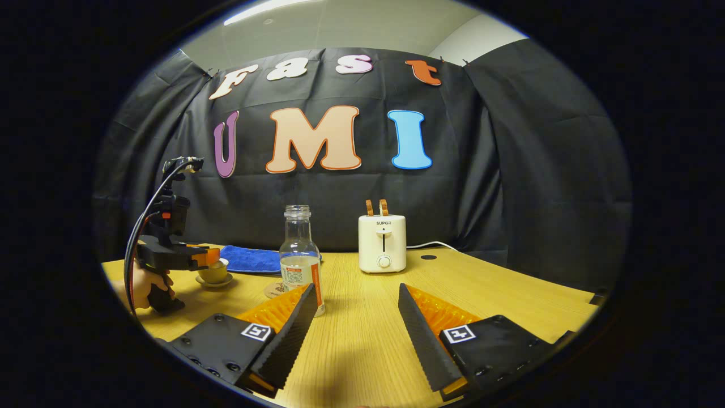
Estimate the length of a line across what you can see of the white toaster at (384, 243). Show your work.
Actual size ≈ 12.6 cm
Edge pixels: (358, 243), (406, 243)
Size in pixels = 406 − 358 = 48 px
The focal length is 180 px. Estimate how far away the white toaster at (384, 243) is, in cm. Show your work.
Depth = focal length × actual size ÷ size in pixels = 180 × 12.6 ÷ 48 = 47.2 cm
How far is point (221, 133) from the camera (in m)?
0.60
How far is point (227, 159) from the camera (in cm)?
60.5
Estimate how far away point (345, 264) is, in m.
0.56
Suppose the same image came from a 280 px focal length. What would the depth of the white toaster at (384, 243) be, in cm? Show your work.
Depth = focal length × actual size ÷ size in pixels = 280 × 12.6 ÷ 48 = 73.5 cm
